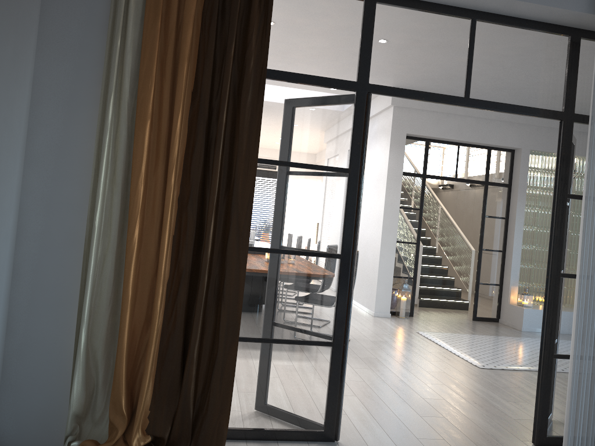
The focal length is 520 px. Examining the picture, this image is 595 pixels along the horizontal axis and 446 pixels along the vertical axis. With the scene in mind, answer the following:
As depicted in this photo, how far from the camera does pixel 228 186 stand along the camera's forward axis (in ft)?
8.61

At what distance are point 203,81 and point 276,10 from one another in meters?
0.73

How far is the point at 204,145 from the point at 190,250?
537mm

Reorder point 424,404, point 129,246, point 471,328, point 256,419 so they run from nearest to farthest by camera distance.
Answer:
point 129,246, point 256,419, point 424,404, point 471,328

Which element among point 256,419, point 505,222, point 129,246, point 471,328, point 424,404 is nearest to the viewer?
point 129,246

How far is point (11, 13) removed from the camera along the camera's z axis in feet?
7.38

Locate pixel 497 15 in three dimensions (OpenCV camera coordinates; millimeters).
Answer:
(1259, -1218, 3241)

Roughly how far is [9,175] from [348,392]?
2833 mm

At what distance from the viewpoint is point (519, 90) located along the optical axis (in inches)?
129

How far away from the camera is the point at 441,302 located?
8863 mm

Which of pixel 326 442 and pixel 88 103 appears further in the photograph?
pixel 326 442

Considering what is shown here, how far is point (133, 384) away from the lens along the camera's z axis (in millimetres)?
2571

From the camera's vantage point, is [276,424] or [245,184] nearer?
[245,184]

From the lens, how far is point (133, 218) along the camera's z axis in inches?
99.6

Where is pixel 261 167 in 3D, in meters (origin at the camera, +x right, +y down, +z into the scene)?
(-0.21, -0.24, 2.99)

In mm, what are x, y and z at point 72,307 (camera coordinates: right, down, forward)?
(-1139, 496, 2606)

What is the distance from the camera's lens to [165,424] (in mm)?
2533

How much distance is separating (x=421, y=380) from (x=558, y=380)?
1.37 m

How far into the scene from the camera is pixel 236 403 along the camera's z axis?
9.73ft

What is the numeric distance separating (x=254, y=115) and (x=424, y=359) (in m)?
3.64

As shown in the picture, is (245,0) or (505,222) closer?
(245,0)

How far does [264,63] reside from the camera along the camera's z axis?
262 centimetres

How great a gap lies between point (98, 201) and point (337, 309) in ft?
4.83
